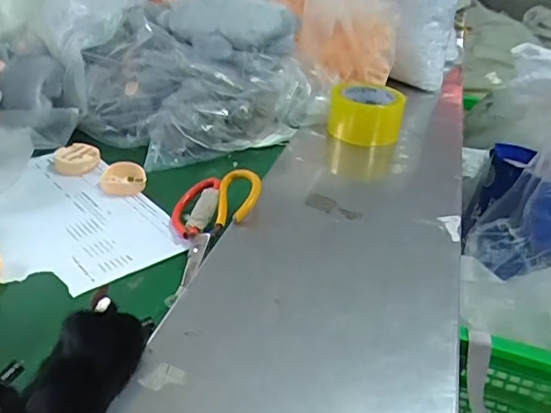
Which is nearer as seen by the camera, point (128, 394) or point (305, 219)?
point (128, 394)

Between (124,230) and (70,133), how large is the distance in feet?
0.790

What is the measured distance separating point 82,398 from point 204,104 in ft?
1.529

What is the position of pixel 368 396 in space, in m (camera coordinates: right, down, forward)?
(0.069, 0.141, 0.388)

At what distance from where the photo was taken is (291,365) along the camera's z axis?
1.347 feet

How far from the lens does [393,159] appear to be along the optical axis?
0.748m

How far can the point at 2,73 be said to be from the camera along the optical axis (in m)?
0.733

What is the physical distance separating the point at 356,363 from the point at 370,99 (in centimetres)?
47.0

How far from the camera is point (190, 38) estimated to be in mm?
756

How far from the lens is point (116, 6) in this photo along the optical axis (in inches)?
30.22

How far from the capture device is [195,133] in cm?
71.9

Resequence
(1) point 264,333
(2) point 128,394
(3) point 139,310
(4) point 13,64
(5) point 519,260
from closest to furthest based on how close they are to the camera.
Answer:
1. (2) point 128,394
2. (1) point 264,333
3. (3) point 139,310
4. (4) point 13,64
5. (5) point 519,260

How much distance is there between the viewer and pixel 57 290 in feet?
1.636

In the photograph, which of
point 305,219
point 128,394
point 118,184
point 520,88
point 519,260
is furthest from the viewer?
point 520,88

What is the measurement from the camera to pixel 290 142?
31.72 inches

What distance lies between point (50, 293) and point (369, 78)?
60.9 cm

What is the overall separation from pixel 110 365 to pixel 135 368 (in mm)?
21

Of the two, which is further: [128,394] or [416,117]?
[416,117]

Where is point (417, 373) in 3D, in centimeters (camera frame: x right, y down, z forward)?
(11.1, 13.1, 41.0)

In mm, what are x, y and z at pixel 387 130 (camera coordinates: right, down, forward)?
(170, -116, 797)

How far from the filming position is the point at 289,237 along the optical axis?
0.548m

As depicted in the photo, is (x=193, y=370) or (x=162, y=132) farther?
(x=162, y=132)

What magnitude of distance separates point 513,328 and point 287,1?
62.0 centimetres
